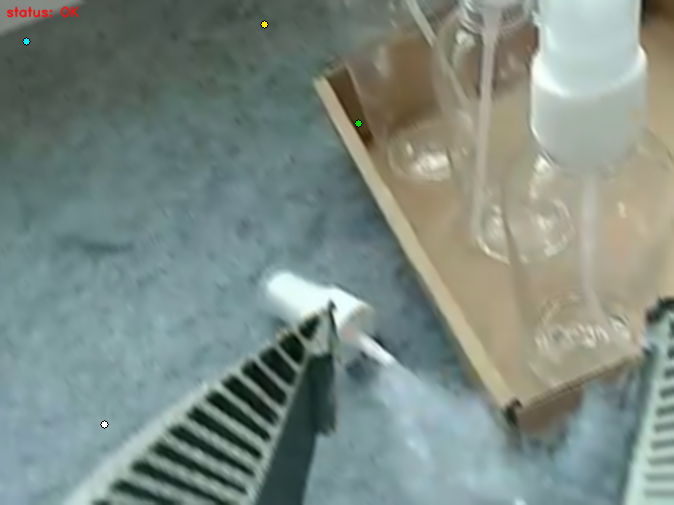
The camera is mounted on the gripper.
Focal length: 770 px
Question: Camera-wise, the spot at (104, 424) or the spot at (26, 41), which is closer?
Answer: spot at (104, 424)

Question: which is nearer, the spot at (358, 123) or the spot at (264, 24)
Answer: spot at (358, 123)

